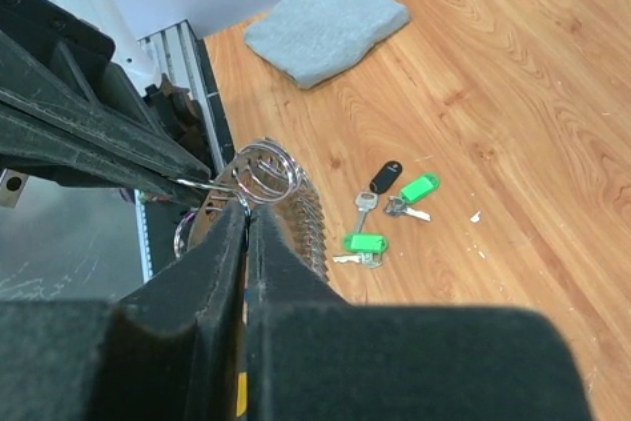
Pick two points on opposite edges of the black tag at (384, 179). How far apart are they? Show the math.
Physical size: about 4.5 cm
Edges: (374, 192), (397, 163)
Apparent size = sqrt((397 - 374)^2 + (192 - 163)^2) = 37 px
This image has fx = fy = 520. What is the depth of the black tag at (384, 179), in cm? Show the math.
Distance = focal length * physical size / apparent size = 520 * 4.5 / 37 = 63.2 cm
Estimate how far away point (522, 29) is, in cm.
67.3
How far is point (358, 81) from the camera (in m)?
0.705
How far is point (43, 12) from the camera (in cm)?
18.3
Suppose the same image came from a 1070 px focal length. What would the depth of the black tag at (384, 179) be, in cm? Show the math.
Distance = focal length * physical size / apparent size = 1070 * 4.5 / 37 = 130.1 cm
